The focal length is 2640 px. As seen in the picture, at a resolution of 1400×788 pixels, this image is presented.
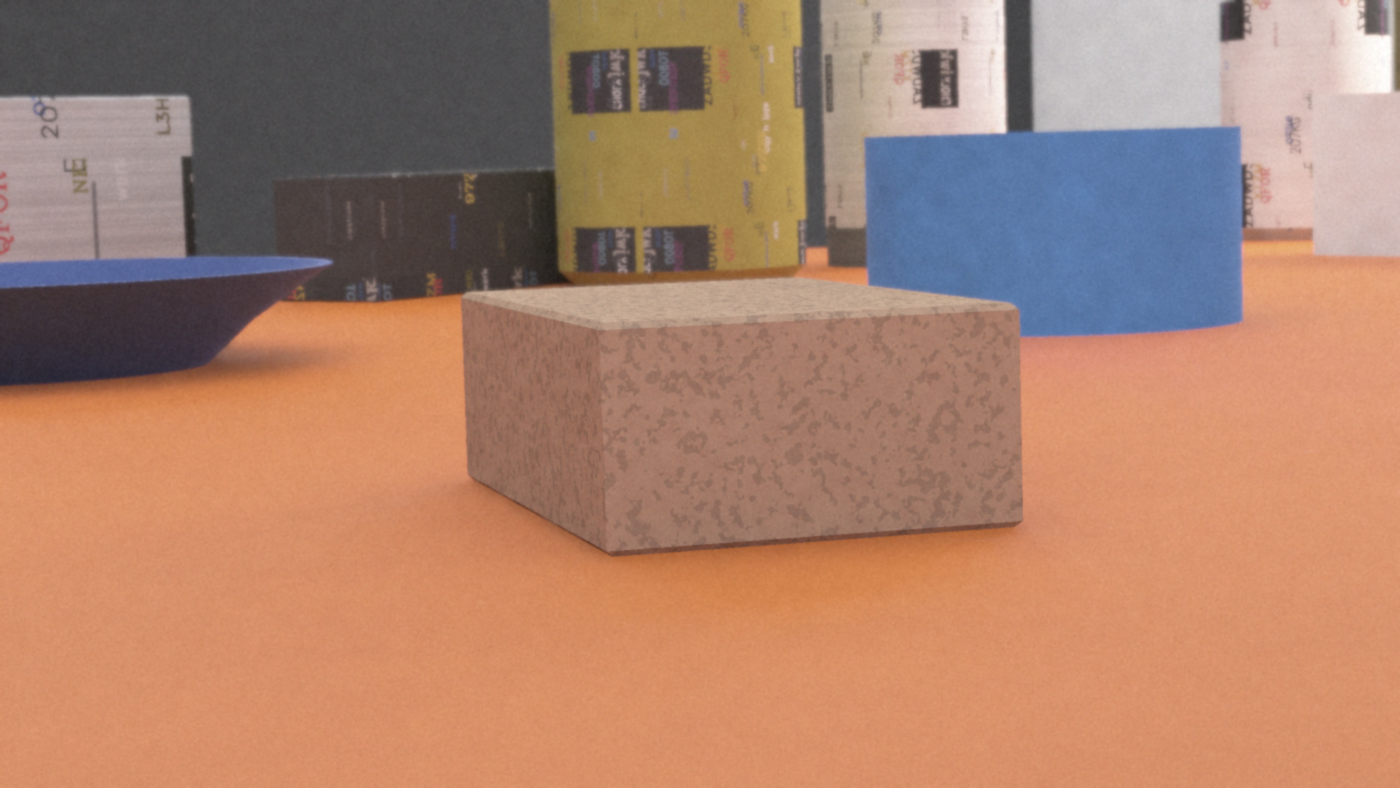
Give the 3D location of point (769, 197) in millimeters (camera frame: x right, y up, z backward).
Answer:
(23, 66, -880)

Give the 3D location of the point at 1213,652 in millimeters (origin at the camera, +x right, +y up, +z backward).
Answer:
(46, -23, -238)

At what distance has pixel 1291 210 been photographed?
3.608ft

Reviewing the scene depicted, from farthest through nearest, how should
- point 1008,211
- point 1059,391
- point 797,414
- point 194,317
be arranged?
point 1008,211
point 194,317
point 1059,391
point 797,414

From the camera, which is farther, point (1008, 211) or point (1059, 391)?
point (1008, 211)

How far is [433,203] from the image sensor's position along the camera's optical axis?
0.867 meters

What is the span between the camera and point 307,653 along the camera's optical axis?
25.1 centimetres

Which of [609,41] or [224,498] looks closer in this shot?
[224,498]

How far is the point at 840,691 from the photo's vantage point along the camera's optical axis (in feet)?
0.742

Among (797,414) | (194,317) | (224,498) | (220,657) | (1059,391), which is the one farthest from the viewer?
(194,317)

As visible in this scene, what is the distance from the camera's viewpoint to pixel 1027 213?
2.026 feet

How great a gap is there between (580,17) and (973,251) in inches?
11.33

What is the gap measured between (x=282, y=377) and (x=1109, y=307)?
0.635 feet

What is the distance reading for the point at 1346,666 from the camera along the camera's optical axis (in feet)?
0.756

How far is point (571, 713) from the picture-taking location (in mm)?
220

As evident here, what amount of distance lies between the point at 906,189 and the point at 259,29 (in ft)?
5.203

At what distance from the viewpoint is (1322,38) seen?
1.090 m

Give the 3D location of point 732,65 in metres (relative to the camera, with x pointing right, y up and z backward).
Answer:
(0.011, 0.108, -0.868)

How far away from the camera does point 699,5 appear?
863 millimetres

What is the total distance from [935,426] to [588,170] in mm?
575

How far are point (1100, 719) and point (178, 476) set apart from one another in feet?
0.701

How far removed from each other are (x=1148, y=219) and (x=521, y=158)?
1.566 metres
